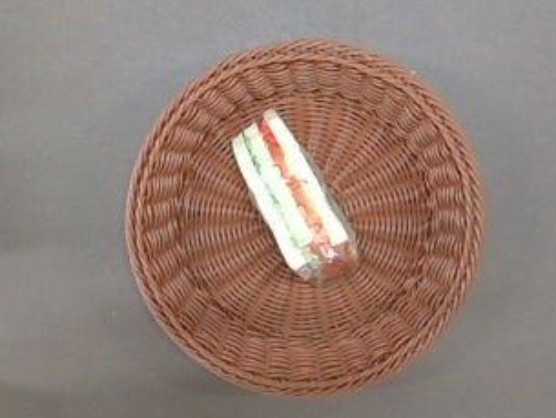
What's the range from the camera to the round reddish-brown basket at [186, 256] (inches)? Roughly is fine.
24 in.
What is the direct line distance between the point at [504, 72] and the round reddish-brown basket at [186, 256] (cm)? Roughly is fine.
32 cm.
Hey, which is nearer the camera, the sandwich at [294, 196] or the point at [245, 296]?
The sandwich at [294, 196].
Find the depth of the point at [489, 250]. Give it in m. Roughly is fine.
0.63 m.
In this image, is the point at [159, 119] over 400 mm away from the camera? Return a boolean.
True
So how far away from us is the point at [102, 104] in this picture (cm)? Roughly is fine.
62 cm.
